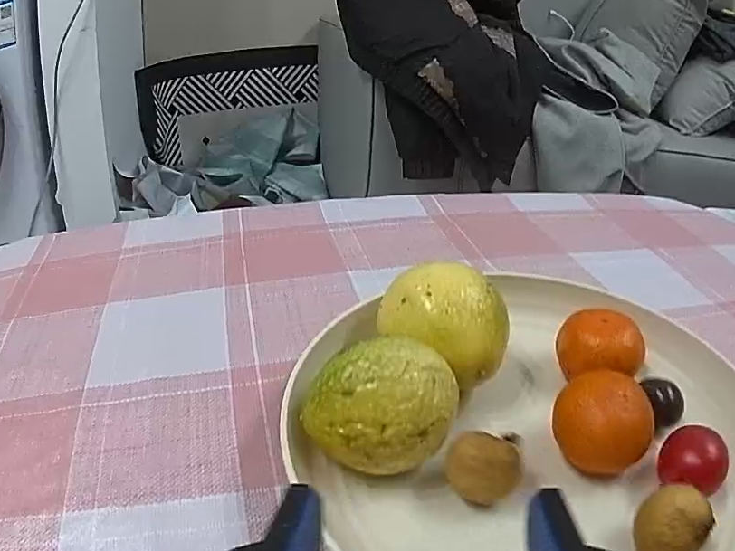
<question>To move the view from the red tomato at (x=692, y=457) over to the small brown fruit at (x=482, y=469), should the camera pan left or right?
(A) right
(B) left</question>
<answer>B</answer>
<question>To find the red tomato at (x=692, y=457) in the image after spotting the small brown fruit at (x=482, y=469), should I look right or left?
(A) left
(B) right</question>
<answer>B</answer>
